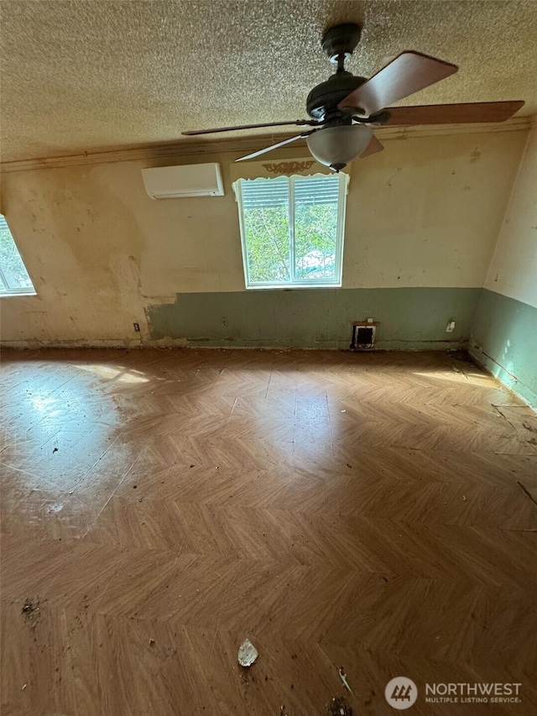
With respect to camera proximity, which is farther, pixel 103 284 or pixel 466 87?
pixel 103 284

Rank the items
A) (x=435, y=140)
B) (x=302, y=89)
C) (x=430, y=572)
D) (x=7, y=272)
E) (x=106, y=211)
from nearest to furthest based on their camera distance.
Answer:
(x=430, y=572) < (x=302, y=89) < (x=435, y=140) < (x=106, y=211) < (x=7, y=272)

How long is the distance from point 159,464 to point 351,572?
1501mm

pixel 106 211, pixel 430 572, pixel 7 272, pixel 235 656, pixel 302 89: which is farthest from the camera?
pixel 7 272

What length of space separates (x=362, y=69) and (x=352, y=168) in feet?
4.13

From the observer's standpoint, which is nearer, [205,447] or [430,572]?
[430,572]

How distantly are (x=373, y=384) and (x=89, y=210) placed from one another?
4.18m

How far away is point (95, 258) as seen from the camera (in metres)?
3.88

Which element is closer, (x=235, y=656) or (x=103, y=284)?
(x=235, y=656)

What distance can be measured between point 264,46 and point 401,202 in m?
2.18

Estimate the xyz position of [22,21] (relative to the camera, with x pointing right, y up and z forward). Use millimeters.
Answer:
(-1155, 1578, 1313)

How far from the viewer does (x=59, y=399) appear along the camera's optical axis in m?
3.15

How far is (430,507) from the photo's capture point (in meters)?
1.75

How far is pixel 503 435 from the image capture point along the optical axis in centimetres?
229

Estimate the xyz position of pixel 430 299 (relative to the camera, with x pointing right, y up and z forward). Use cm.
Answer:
(202, 74, 351)

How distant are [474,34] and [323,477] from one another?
9.06ft

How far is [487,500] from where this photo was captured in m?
1.77

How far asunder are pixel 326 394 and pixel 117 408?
86.7 inches

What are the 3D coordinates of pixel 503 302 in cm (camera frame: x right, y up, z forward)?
(254, 60, 302)

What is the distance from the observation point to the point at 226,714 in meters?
1.04

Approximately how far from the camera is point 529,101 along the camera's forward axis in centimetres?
236

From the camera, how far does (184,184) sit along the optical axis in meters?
3.20

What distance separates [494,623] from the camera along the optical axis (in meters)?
1.24
